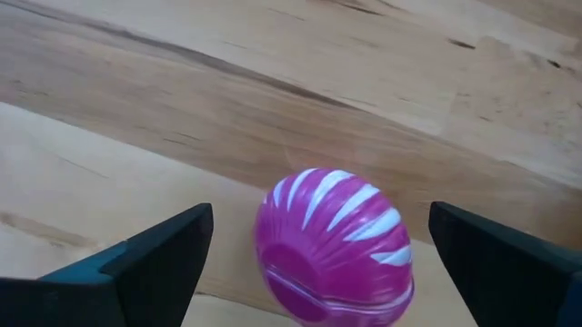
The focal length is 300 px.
Figure out the distance from the fingertips to the small pink toy fruit. Answer in cm. Return JSON. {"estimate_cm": 3.2}
